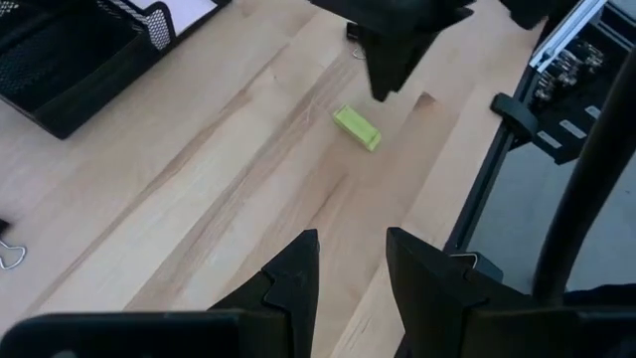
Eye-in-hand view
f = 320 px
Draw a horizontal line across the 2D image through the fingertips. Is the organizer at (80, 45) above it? yes
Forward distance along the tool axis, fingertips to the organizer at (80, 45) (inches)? 7.4 inches
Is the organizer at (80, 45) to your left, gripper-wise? yes
